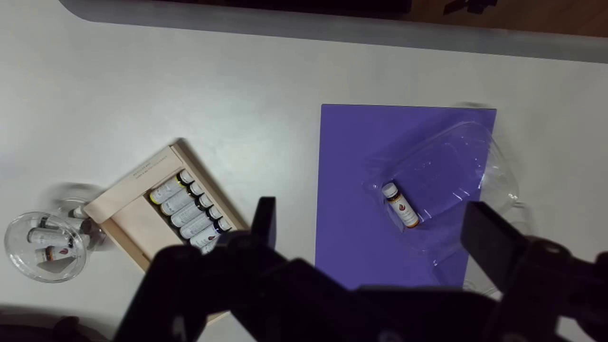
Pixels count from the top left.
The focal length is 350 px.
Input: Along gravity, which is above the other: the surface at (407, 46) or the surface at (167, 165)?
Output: the surface at (167, 165)
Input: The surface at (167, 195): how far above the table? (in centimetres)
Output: 2.2 cm
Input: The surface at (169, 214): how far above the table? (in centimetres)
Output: 2.1 cm
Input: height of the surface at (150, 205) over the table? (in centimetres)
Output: 2.4 cm
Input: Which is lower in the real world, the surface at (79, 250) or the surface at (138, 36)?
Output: the surface at (138, 36)
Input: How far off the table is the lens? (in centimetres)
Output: 52.5 cm
